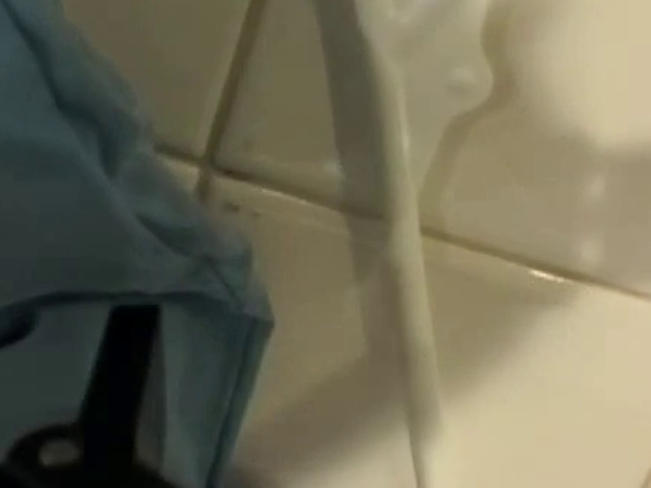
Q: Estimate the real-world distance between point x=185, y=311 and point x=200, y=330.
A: 0.009 metres.
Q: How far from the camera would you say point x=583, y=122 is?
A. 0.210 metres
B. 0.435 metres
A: A
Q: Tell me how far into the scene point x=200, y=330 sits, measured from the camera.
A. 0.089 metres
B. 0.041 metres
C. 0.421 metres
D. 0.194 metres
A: D
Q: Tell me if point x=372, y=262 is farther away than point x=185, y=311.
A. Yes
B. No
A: A
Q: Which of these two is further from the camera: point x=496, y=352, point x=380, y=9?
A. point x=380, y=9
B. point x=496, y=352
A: B
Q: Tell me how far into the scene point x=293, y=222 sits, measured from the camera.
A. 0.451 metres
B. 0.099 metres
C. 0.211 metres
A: C
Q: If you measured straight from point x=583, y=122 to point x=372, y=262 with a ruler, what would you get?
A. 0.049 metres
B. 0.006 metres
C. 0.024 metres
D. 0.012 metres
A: A
